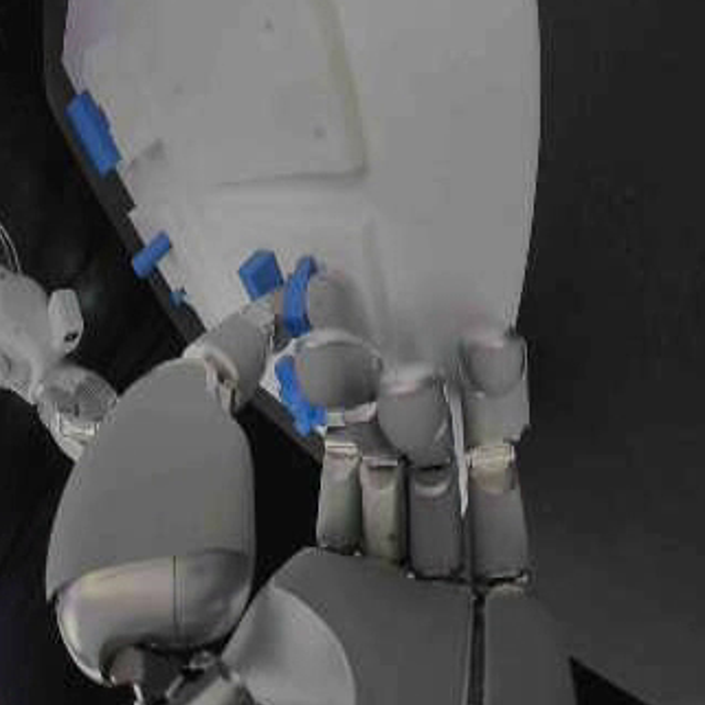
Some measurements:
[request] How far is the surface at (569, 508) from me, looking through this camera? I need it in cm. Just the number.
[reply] 12.5
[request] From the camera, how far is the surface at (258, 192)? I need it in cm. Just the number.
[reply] 13.1
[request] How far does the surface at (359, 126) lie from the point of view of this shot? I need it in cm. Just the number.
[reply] 8.2
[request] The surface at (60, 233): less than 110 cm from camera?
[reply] yes
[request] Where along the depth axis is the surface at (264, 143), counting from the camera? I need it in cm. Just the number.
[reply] 9.8
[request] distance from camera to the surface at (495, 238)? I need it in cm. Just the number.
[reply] 8.1
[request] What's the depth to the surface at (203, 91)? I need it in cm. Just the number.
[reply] 9.6
